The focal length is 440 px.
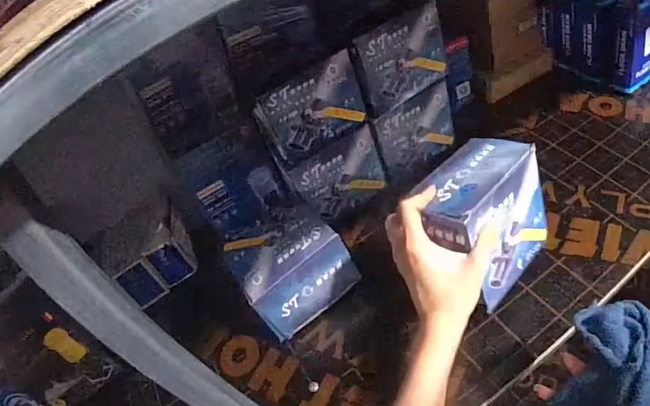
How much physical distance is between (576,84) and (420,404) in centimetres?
63.0

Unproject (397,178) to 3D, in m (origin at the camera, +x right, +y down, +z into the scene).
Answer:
(0.103, -0.035, 0.614)

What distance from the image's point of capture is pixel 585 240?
0.440 metres

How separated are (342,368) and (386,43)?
37.1 centimetres

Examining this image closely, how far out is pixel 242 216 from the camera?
0.626 metres

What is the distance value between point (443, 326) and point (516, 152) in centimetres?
17.7

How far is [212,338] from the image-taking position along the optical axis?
21.67 inches

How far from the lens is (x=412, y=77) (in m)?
0.531

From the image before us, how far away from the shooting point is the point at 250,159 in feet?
1.939

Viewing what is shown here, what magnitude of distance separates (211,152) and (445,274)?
36.4 cm

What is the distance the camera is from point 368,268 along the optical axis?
21.57 inches

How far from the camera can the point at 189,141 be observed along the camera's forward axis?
55.3 centimetres

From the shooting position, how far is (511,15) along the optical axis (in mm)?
645

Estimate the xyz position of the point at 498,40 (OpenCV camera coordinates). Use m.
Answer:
(0.276, -0.275, 0.649)

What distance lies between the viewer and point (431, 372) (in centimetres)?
32.7

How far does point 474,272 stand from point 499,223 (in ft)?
0.183

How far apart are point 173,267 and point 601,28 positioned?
768 mm

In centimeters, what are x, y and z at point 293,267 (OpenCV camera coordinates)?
(-3.5, 6.8, 46.5)
